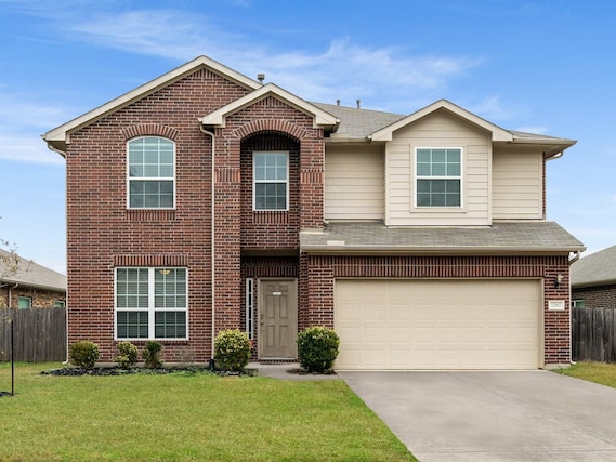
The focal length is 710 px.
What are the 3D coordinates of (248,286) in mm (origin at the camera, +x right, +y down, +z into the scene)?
(-1620, 1502, 19403)

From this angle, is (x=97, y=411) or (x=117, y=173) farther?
(x=117, y=173)

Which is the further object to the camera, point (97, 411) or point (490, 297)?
point (490, 297)

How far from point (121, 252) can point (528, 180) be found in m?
11.2

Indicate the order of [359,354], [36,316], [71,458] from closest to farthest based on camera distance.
[71,458] < [359,354] < [36,316]

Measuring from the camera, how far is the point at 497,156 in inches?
773

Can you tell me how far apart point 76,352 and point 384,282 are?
793 centimetres

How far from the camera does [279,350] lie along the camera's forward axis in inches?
765

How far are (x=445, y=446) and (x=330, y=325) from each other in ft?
27.5

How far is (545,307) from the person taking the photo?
17826mm

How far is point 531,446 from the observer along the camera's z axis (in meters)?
9.33

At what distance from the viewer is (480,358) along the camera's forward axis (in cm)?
1793

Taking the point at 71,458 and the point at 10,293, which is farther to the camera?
the point at 10,293

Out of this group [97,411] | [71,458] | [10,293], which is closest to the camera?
[71,458]

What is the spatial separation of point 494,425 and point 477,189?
9.41 meters

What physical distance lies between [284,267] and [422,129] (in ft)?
17.2

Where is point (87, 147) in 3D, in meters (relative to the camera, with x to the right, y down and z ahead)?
(-5.90, -2.23, 19.05)

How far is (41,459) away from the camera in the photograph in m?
8.32

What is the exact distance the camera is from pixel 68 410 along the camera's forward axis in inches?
453

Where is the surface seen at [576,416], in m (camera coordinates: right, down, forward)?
(4.34, 2.99, 11.54)

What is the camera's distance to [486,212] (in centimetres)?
1896

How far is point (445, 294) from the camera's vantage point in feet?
59.0

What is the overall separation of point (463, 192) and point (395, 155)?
2053mm
